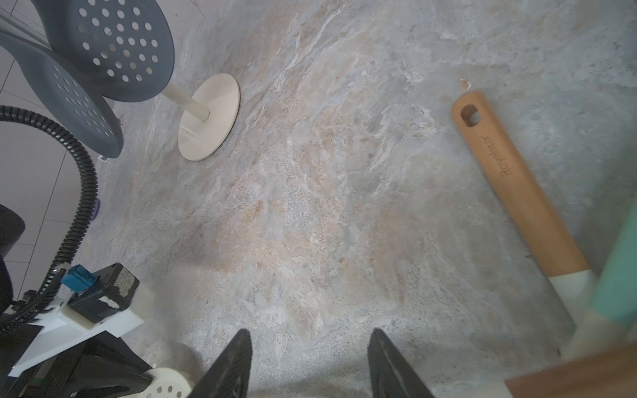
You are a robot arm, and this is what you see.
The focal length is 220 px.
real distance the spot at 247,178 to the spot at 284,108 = 4 inches
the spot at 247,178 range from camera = 11 inches
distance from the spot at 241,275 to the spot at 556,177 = 11 inches
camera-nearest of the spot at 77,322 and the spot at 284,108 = the spot at 77,322
